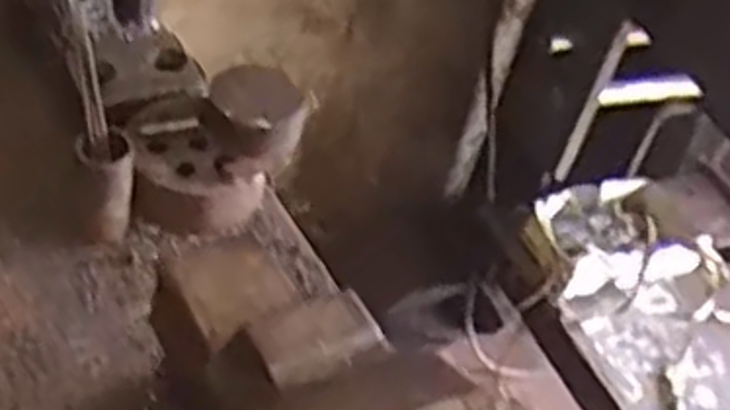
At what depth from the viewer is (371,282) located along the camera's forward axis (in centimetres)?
158.9

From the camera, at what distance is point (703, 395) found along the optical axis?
140.0 centimetres

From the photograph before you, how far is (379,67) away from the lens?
1.599m

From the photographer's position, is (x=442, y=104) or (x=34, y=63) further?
(x=442, y=104)

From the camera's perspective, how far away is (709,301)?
1.474m

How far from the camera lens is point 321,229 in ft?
5.790

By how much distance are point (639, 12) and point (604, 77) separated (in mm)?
84

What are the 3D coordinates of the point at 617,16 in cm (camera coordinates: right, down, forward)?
(27.1, -20.6, 127.0)

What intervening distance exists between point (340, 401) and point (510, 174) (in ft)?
3.463

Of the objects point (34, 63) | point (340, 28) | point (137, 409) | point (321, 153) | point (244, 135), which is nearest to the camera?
point (137, 409)

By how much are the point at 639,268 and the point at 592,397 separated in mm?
180

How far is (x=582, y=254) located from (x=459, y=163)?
34.3 cm

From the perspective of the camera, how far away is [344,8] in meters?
1.485

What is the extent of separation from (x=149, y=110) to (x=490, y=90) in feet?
2.908

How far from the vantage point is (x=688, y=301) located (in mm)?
1467

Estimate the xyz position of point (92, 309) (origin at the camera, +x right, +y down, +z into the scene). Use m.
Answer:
(-0.186, 0.072, 0.745)

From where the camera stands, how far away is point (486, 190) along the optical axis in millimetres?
1553

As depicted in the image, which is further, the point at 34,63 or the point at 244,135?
the point at 34,63

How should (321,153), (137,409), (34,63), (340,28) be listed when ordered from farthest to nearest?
(321,153) → (340,28) → (34,63) → (137,409)

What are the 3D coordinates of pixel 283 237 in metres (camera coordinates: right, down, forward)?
(-0.059, 0.023, 0.808)

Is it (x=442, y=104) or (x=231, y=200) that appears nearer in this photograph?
(x=231, y=200)

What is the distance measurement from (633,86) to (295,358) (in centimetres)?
93.6

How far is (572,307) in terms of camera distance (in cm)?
143.4
